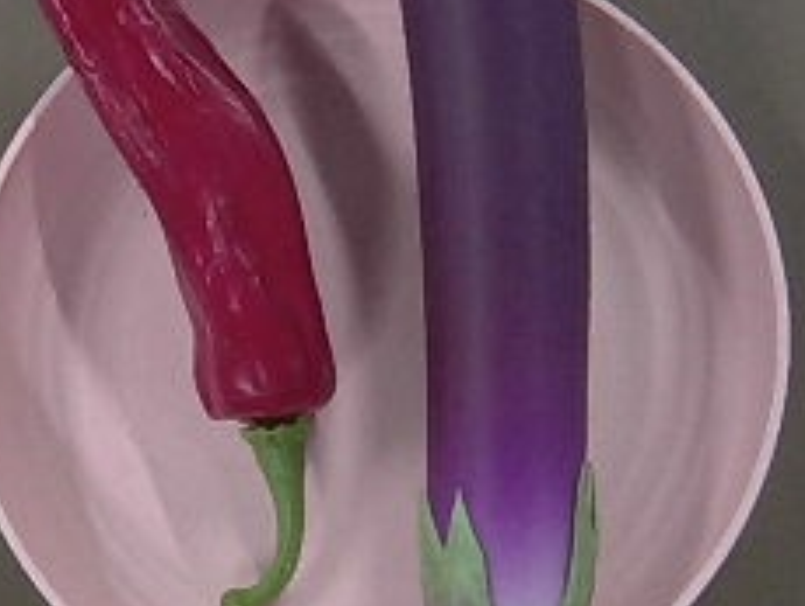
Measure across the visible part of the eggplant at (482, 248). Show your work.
Physical span ≈ 3.7 cm
Opposite edges: (423, 252), (590, 242)
Span in the image = sqrt((590 - 423)^2 + (252 - 242)^2) = 167 px
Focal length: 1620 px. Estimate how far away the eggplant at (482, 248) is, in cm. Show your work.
Depth = focal length * physical span / span in the image = 1620 * 3.7 / 167 = 35.9 cm
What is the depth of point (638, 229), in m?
0.410
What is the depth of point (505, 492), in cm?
35.5
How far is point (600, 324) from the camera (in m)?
0.411
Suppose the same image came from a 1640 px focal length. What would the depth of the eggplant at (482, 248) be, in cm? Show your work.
Depth = focal length * physical span / span in the image = 1640 * 3.7 / 167 = 36.3 cm
